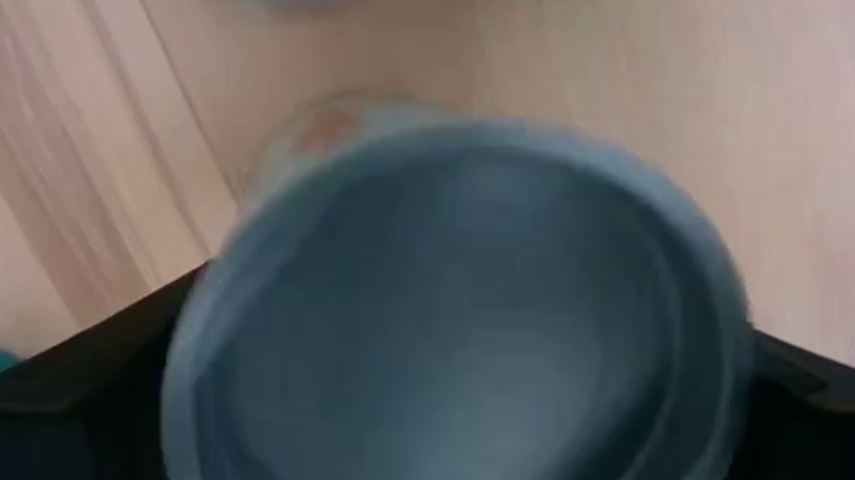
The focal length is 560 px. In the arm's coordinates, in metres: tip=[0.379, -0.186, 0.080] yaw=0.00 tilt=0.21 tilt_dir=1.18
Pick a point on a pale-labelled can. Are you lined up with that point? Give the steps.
Pale-labelled can: at (465, 320)
Going straight down, the gripper lands at: (408, 277)
Error right in the image ≈ 0.001 m
Error up in the image ≈ 0.006 m, ignoring height (the point only appears below the landing spot because of the viewpoint)
Image right, in the arm's axes = (cos(yaw), sin(yaw)) = (cos(0.00), sin(0.00)) = (1.000, 0.000)
Image up, in the arm's axes = (-sin(yaw), cos(yaw)) = (0.000, 1.000)
Move = error right × image right + error up × image up = 0.001 × (1.000, 0.000) + 0.006 × (0.000, 1.000) = (0.001, 0.006) m
Target = tip + move = (0.379, -0.186) + (0.001, 0.006) = (0.380, -0.180) m
Distance to move = √(0.001² + 0.006²) = 0.006 m
Lined up (within 0.02 m)? 0.006 < 0.02, so yes
